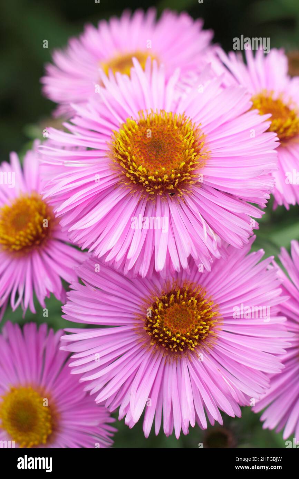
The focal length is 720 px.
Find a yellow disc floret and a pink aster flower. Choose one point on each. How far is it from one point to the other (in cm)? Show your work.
Yellow disc floret: pixel (158, 152), depth ≈ 14.0 cm
Pink aster flower: pixel (160, 172), depth ≈ 13.7 cm
Difference in the image plane ≈ 0.4 cm
Depth difference = 14.0 − 13.7 = 0.3 cm
Distance = √(difference in the image plane² + depth difference²) = √(0.4² + 0.3²) = 0.5 cm
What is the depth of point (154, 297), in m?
0.139
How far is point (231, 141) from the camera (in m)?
0.139
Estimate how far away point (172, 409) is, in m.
0.131
